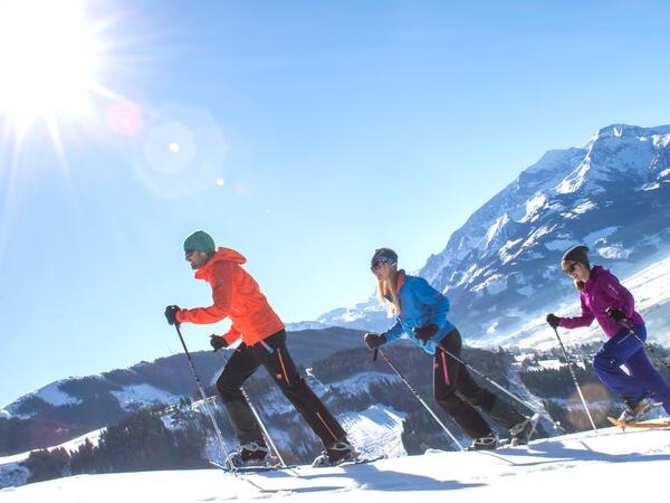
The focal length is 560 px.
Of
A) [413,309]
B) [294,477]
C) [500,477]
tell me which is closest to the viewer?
[500,477]

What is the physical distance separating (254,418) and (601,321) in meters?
5.57

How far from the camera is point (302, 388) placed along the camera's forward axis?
8.90m

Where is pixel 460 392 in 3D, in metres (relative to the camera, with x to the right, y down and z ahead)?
(1.87, 2.11, 8.36)

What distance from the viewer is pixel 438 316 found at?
819cm

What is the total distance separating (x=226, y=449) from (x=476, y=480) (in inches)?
164

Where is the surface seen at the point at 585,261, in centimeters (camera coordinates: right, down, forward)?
(360, 14, 807)

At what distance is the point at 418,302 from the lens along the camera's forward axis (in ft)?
27.3

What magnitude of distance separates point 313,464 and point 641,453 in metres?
4.78

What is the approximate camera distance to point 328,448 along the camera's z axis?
27.9 ft

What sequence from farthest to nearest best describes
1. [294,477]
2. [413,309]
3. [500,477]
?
[413,309] > [294,477] > [500,477]

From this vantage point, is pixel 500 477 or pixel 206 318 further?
pixel 206 318

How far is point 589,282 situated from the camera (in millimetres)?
8206

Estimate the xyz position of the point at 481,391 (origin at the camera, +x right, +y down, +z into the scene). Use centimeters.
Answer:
(216, 207, 825)

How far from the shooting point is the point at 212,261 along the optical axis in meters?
8.53

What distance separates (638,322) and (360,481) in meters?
4.70

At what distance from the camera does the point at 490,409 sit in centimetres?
828

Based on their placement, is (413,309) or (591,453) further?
(413,309)

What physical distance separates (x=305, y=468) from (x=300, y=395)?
115 centimetres

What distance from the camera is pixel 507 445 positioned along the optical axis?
26.3 ft

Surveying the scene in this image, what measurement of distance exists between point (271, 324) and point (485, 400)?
3.38m

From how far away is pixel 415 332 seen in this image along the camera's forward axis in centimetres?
798
